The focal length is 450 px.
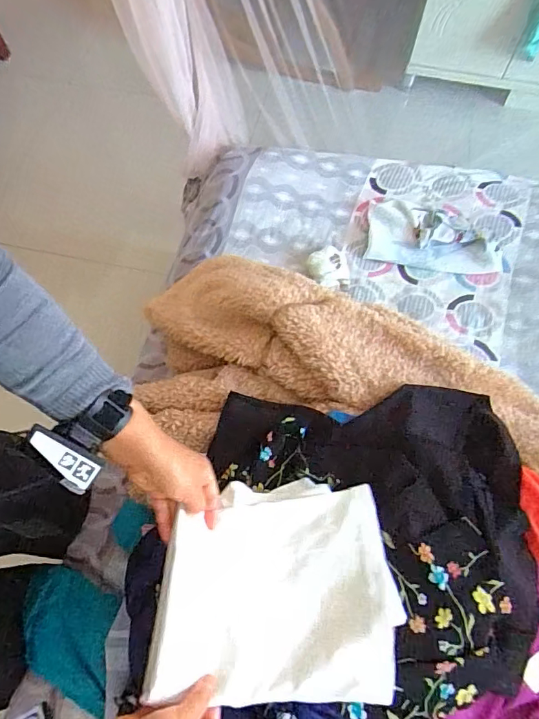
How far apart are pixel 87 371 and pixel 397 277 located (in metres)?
0.65

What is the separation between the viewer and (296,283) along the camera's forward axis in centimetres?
70.5

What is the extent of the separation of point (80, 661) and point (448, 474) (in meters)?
0.56

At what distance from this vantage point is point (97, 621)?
2.101 feet

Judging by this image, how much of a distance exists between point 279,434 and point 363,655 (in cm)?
26.3

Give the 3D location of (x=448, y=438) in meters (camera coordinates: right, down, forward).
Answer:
(0.229, 0.102, 0.579)

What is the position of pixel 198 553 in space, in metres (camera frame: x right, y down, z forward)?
(-0.077, 0.212, 0.493)

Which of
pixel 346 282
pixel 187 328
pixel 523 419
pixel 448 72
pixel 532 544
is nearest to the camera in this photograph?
pixel 532 544

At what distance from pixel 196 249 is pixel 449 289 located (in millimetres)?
504

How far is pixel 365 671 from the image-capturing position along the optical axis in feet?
1.50

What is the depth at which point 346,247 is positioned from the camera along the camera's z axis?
890 mm

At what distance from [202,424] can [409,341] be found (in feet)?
1.07

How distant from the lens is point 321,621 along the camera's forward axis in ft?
1.54

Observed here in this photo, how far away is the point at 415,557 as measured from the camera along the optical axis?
520 millimetres

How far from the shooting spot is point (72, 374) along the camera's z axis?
38.7cm

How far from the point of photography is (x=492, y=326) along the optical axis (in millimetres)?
835

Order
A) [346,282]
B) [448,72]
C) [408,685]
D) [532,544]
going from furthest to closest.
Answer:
[448,72] > [346,282] > [532,544] > [408,685]

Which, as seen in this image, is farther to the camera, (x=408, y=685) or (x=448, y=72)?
(x=448, y=72)

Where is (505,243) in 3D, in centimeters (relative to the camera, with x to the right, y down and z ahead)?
(45.8, -22.5, 87.6)

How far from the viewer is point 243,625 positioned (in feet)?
1.55

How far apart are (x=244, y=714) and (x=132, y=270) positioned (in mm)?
1232

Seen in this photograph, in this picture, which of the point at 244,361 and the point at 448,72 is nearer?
the point at 244,361

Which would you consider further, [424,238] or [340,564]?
[424,238]
